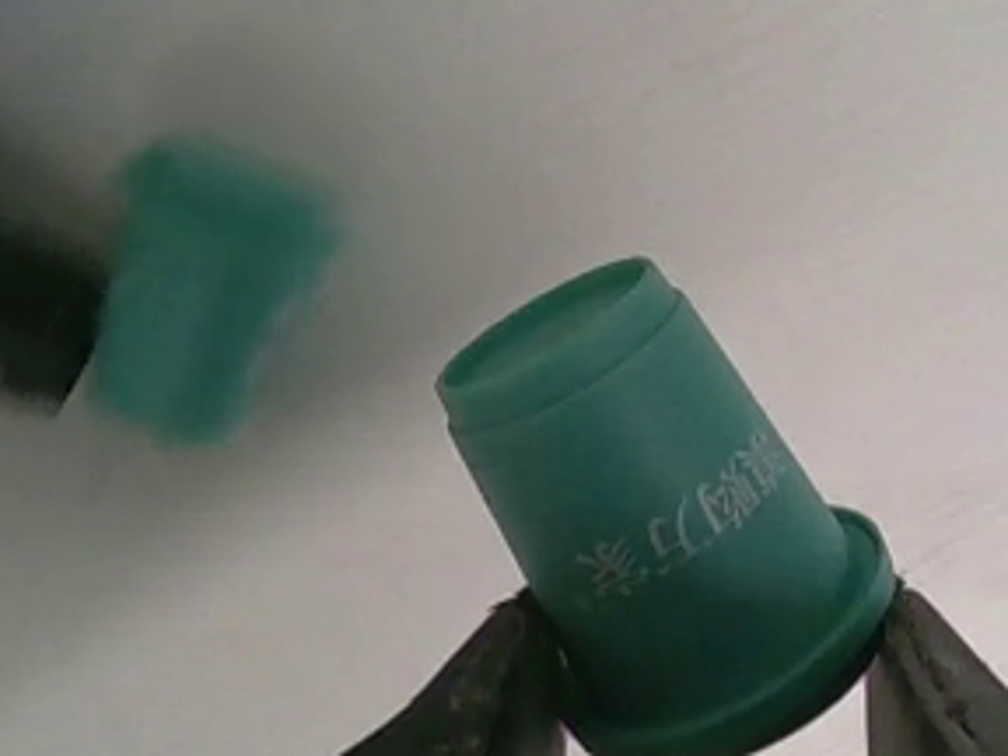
Q: Guess how far the teal pod at (715, 600) is from the lens.
A: 27.0 centimetres
B: 12.6 centimetres
C: 58.0 centimetres
D: 124.4 centimetres
A: B
Q: Could a parallel gripper set to 1.2 centimetres close around the teal pod at (715, 600)?
A: No
B: Yes
A: A
Q: Determine the length of the teal pod at (715, 600).
A: 8.4 centimetres
B: 4.7 centimetres
A: B
